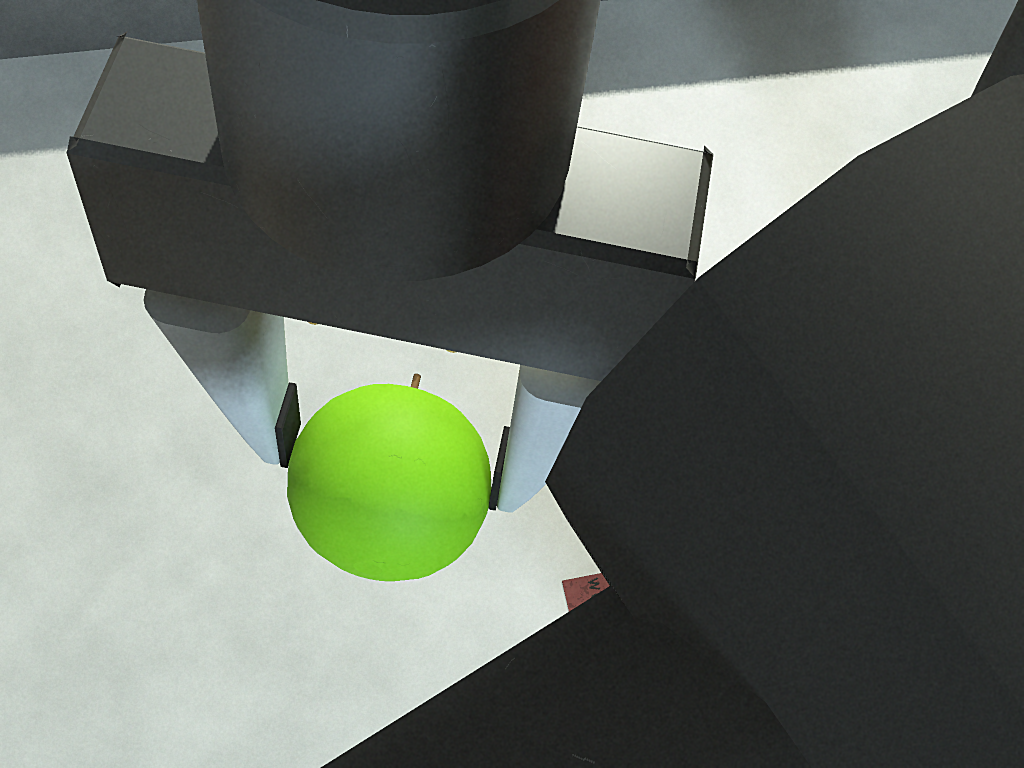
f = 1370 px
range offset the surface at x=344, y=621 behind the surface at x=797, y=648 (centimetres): 59.8
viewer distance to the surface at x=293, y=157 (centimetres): 24.2
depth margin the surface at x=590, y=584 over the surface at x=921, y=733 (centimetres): 61.7
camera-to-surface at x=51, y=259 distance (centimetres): 85.7
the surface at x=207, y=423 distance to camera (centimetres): 80.9
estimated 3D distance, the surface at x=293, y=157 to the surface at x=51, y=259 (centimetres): 66.5
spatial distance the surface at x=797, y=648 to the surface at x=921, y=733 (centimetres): 1.7
